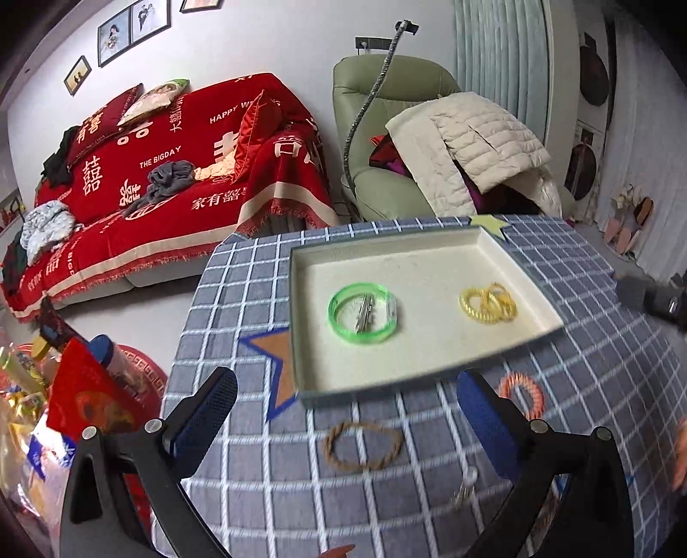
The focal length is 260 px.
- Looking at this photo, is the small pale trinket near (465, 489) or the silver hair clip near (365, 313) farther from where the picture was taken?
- the silver hair clip
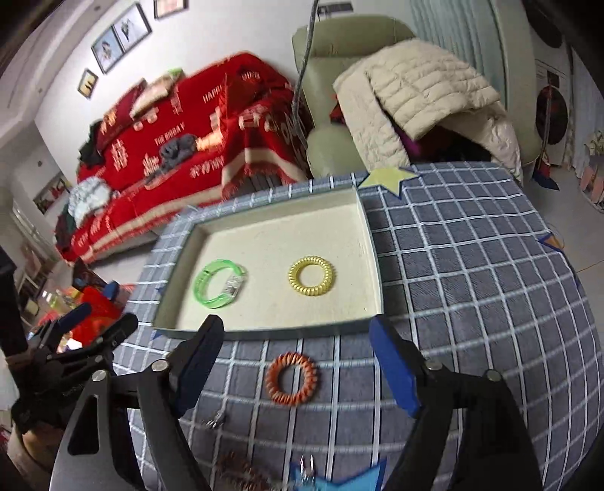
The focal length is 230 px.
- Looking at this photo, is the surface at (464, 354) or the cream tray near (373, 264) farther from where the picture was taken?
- the cream tray near (373, 264)
